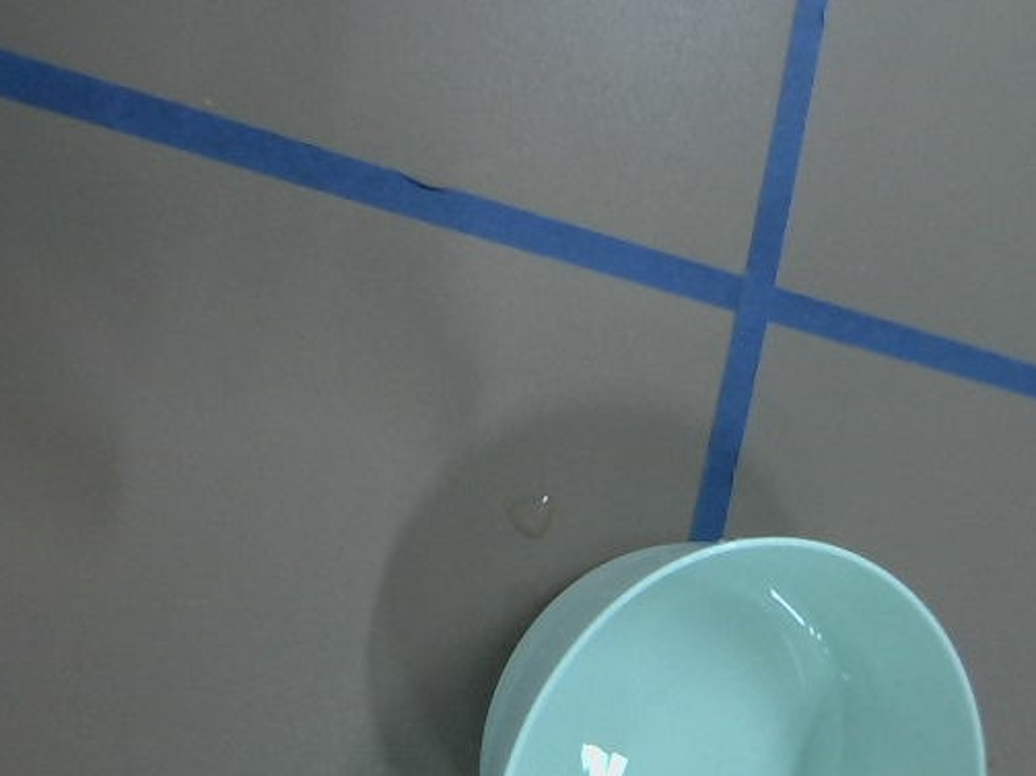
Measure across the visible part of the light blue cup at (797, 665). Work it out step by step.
True size: about 10.4 cm
Endpoints: (507, 665), (960, 665)
Size in pixels = 960 - 507 = 453 px
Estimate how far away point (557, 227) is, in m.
0.24
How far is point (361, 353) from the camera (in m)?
0.23
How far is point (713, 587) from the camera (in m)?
0.24
